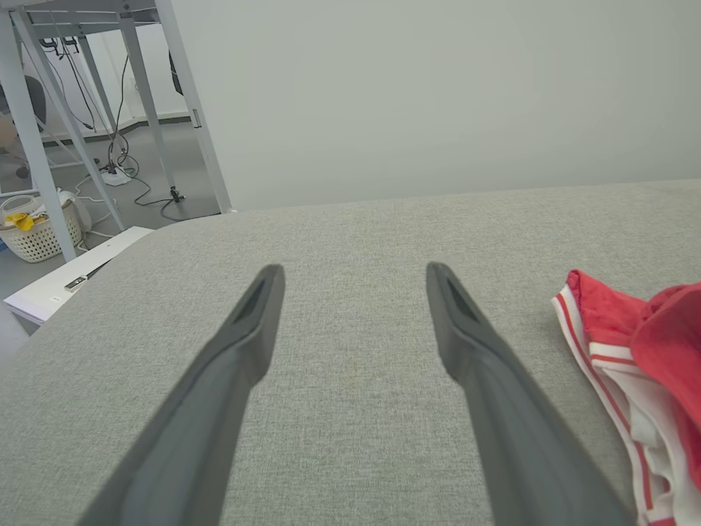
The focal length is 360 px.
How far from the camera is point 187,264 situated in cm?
36.7

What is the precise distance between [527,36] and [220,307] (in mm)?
536

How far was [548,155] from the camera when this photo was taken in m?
0.58

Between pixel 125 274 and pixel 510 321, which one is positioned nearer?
pixel 510 321

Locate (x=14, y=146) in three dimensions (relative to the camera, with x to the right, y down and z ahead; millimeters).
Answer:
(-1954, -676, 1923)

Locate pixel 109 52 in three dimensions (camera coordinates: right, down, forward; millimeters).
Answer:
(-1620, -1411, 2245)

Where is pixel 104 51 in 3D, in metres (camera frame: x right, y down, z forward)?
(-1.641, -1.414, 2.230)

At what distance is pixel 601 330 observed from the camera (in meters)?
0.21

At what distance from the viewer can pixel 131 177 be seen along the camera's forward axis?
171.4cm

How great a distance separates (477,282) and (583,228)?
13.6 cm

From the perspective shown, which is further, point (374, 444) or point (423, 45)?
point (423, 45)

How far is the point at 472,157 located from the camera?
1.903ft

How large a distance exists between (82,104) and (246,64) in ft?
7.87

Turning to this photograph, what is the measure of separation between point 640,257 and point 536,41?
0.36 metres

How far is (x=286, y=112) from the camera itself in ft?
1.72

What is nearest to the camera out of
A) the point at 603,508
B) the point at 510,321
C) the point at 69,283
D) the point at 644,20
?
the point at 603,508

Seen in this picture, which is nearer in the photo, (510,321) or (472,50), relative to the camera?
(510,321)

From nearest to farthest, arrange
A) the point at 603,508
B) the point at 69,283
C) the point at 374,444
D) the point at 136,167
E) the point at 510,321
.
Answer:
1. the point at 603,508
2. the point at 374,444
3. the point at 510,321
4. the point at 69,283
5. the point at 136,167

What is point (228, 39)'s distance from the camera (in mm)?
465

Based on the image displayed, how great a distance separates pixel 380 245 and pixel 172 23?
1.387ft

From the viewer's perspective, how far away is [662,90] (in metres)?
0.53

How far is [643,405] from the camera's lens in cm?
17.4

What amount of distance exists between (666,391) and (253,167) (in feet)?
1.83
